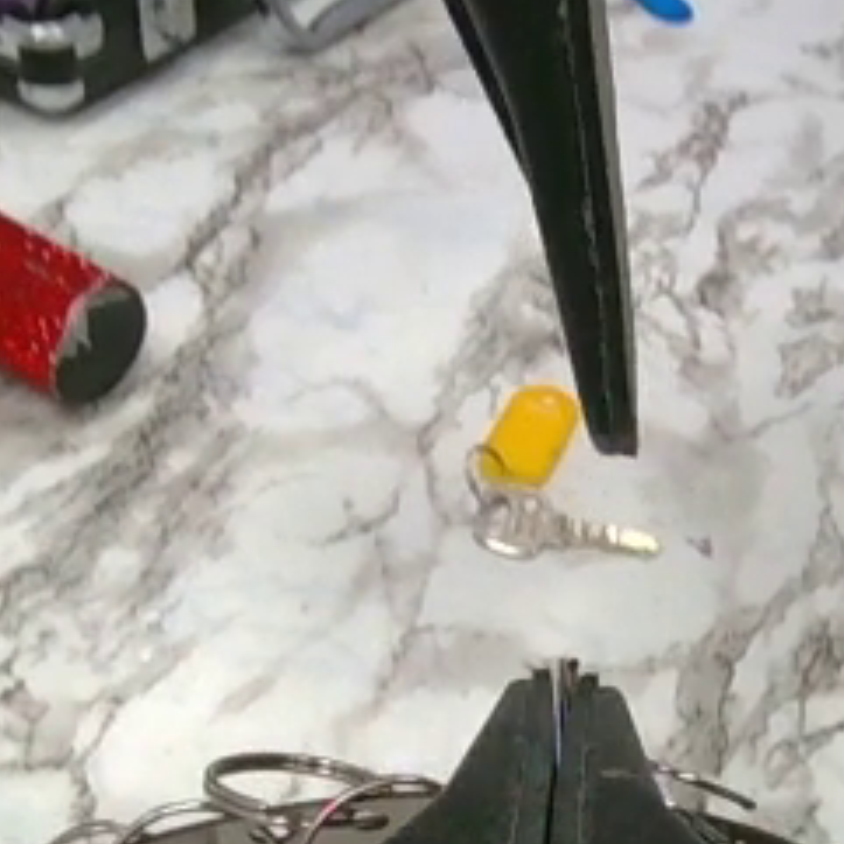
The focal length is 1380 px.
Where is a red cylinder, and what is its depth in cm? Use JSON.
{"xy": [12, 295], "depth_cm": 37.4}
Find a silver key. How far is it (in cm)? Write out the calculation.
Pixel: (520, 523)
Opposite edges: (474, 527), (625, 527)
Apparent span = 625 - 474 = 151 px
Physical span ~ 4.4 cm
Distance from the camera = focal length * physical span / apparent span = 1380 * 4.4 / 151 = 40.2 cm
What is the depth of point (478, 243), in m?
0.486
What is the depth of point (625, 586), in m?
0.390
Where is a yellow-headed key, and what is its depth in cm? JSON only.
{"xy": [534, 429], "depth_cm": 42.2}
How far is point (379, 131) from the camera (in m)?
0.523
